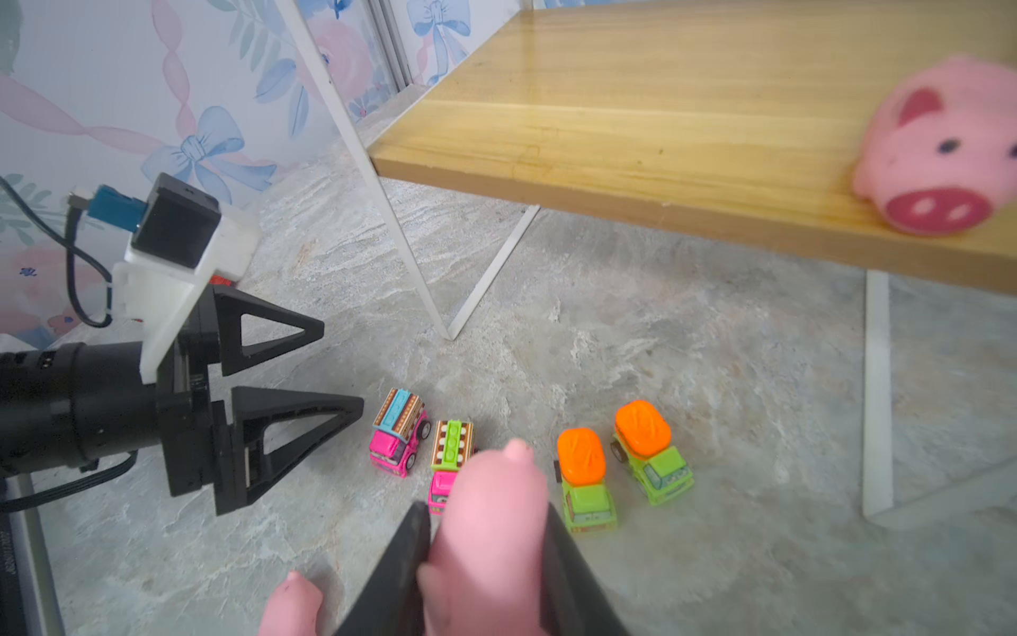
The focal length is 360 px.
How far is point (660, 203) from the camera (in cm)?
12.6
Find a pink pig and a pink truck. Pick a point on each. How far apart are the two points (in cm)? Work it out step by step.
Pink pig: pixel (478, 577), depth ~ 7.3 cm
Pink truck: pixel (400, 422), depth ~ 24.4 cm
Offset in the image plane ~ 5.8 cm
Depth offset = 24.4 - 7.3 = 17.1 cm
Straight-line distance = sqrt(offset in the image plane**2 + depth offset**2) = sqrt(5.8**2 + 17.1**2) = 18.1 cm
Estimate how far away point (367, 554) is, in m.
0.232
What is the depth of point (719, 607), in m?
0.184
